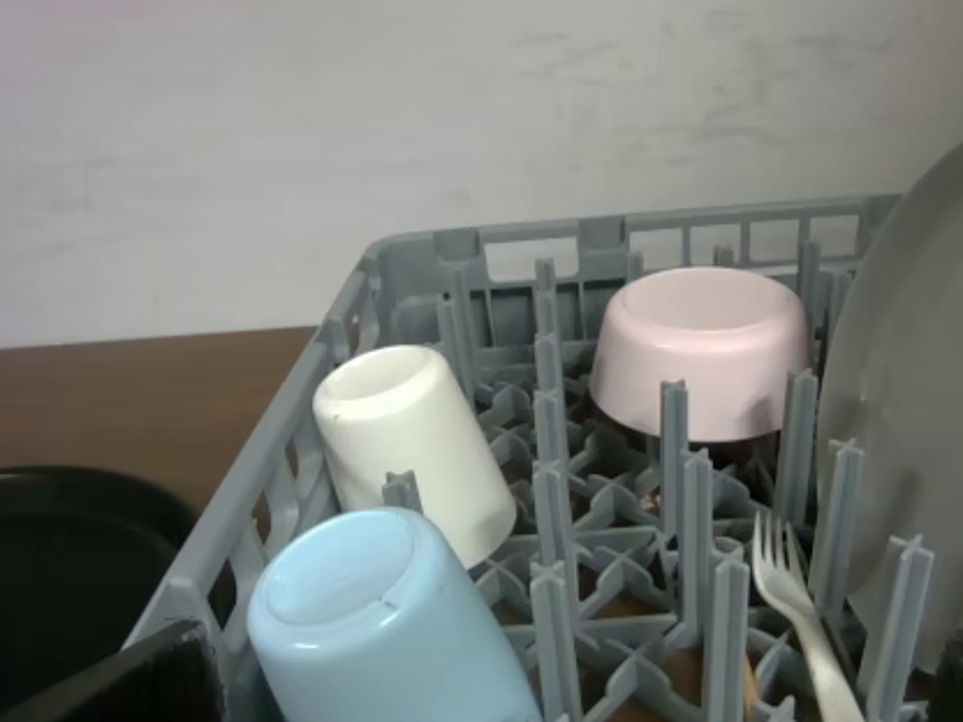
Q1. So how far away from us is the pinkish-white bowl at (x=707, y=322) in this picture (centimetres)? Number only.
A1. 35.4

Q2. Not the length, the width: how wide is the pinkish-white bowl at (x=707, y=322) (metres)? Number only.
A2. 0.097

